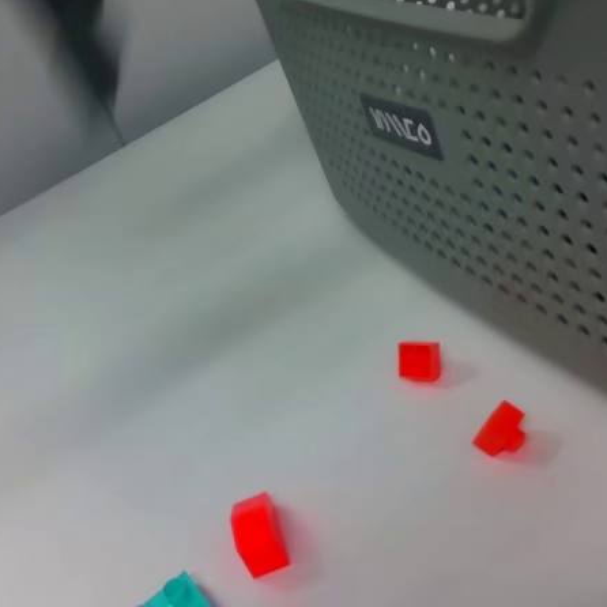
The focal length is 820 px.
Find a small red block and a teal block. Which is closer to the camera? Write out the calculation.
Small red block: at (417, 355), depth ≈ 36.8 cm
Teal block: at (180, 587), depth ≈ 31.7 cm
Comparison: 31.7 < 36.8
Closer: teal block
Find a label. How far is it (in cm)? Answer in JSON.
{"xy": [402, 124], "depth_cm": 33.7}
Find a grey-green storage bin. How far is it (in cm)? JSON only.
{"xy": [468, 86], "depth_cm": 27.7}
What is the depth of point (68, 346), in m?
0.51
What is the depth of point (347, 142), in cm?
41.0
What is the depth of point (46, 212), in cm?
69.6
